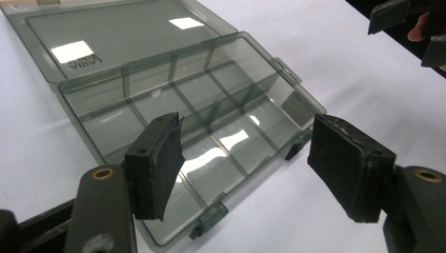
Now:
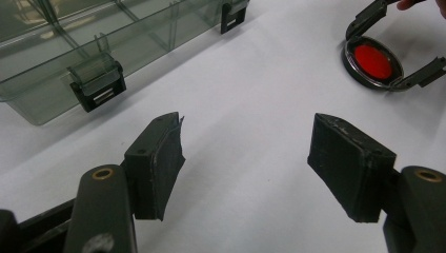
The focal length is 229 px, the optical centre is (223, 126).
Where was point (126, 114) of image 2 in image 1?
[216, 238]
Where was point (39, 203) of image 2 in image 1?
out of view
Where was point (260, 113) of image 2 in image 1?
[316, 239]
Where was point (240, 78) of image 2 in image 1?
[299, 203]
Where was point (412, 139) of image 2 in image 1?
out of view
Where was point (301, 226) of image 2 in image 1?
out of view
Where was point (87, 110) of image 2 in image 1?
[192, 237]
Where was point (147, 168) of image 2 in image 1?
on the gripper
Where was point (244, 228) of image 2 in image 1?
out of view
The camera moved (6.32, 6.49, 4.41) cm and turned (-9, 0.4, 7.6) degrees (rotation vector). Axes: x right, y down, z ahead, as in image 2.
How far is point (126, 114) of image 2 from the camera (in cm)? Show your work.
Same point in image 1: (216, 238)
Lens distortion: small
With the camera's turn undone = (216, 238) rotated by (9, -0.4, -7.6) degrees = (227, 196)
Disparity in x = 227 - 126 = 101 px
Pixels from centre = 227 - 223 = 4 px
Depth = (focal length * move right - pixels from centre * move ahead) / disparity = (229 * 6.32 - 4 * 4.41) / 101 = (1447.28 - 17.64) / 101 = 1429.64 / 101 = 14.2 cm
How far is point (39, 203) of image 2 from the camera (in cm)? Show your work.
Same point in image 1: out of view, so can't triangulate
Depth ~ 11.1 cm
